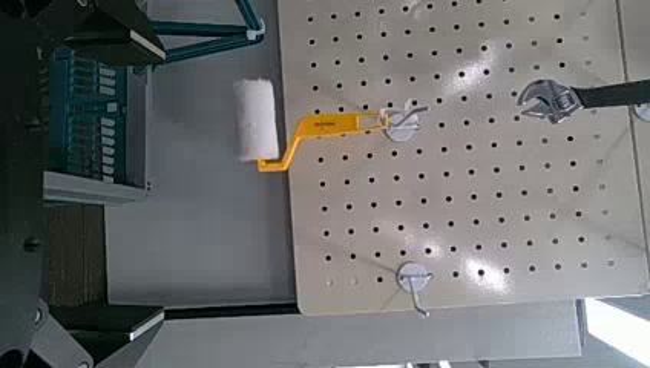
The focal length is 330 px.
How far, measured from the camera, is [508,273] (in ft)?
1.235

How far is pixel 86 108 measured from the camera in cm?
30.2

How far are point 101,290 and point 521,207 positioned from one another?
53.3 centimetres

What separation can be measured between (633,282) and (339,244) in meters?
0.332

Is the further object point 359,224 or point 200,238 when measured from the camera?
point 200,238

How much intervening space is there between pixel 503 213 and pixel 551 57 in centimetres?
19.2

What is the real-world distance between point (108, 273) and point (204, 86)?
0.915ft

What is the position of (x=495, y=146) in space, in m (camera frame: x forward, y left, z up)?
(0.383, -0.196, 0.046)

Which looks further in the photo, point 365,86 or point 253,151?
point 365,86

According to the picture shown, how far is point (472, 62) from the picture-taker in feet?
1.276

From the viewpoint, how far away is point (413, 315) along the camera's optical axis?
40.0 cm

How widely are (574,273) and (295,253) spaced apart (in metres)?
0.318

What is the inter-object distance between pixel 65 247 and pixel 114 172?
0.659 ft

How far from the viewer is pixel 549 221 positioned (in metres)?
0.376

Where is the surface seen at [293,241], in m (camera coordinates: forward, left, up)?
(0.420, 0.042, -0.070)

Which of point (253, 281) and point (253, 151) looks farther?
point (253, 281)

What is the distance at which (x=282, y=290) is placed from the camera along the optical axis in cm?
41.8

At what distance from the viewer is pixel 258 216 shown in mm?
424

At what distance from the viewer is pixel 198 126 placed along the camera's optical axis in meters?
0.435

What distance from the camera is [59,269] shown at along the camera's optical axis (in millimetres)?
400

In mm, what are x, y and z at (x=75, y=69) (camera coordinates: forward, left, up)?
(308, 235, 109)
